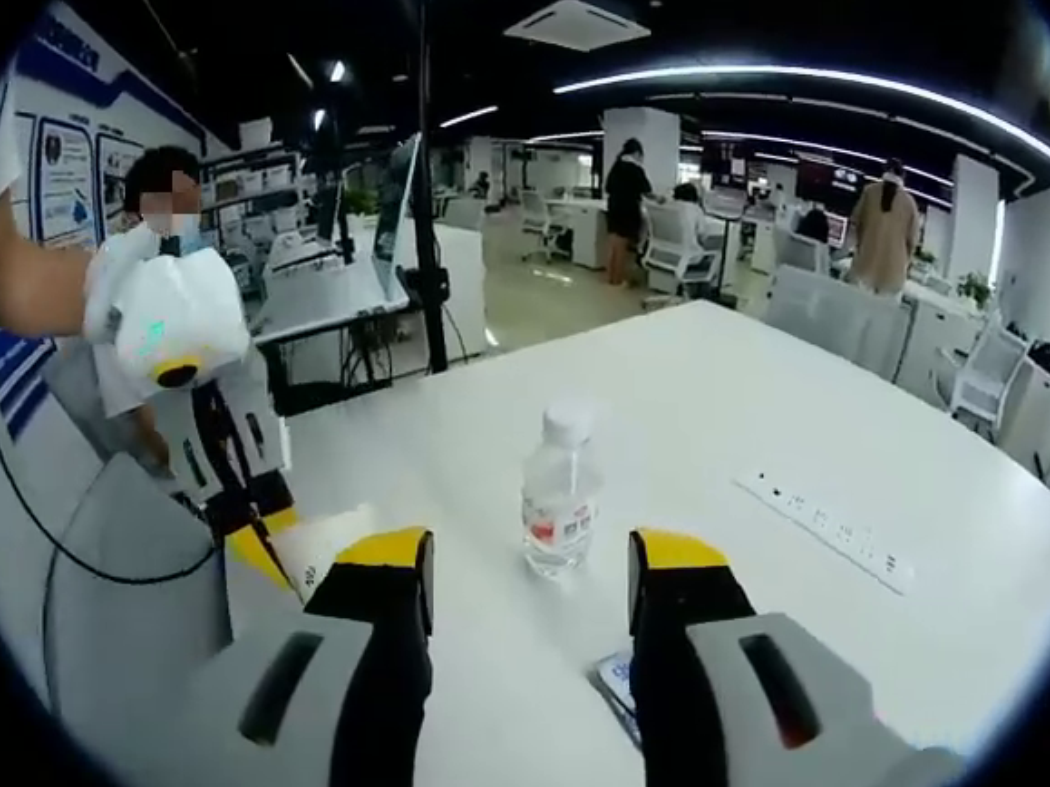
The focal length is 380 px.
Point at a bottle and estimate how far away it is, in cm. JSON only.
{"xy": [561, 492], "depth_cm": 25.8}
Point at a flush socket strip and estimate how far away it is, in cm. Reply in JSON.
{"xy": [829, 528], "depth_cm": 31.3}
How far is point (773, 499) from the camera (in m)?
0.374
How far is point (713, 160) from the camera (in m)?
2.936
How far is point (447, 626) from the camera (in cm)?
26.4
